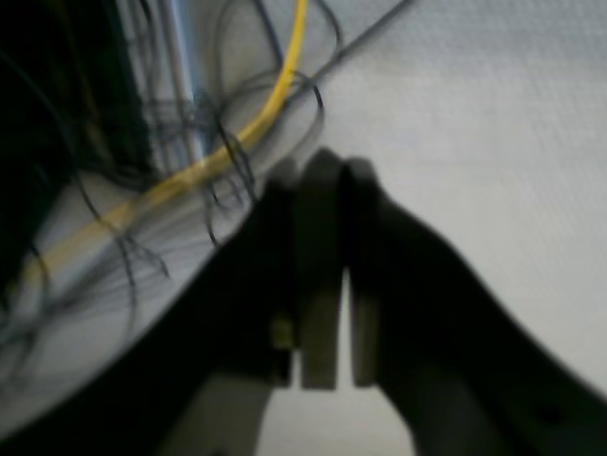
Seen from the camera, point (146, 296) lies at a depth of 88.3cm.
Of the two, point (586, 185) and point (210, 45), the one nearest the camera is point (210, 45).
From where the picture was taken, point (248, 13) is about 60.9cm away.
From the viewpoint of this photo, point (572, 49) is 63.8cm away.
The camera is separated from point (142, 114) by 66.8cm.
The distance between the lens and point (179, 21) is 60.3cm.
